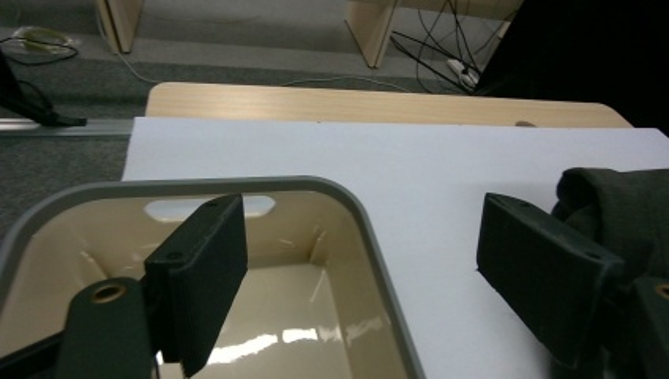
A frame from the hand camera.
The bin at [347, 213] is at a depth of 9 inches.
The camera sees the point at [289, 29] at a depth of 78 inches.
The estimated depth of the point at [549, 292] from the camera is 3 inches.
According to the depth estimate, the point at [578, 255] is 3 inches from the camera.
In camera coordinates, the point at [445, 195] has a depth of 15 inches.
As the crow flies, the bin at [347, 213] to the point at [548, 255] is 7 inches.
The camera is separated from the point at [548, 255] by 3 inches.
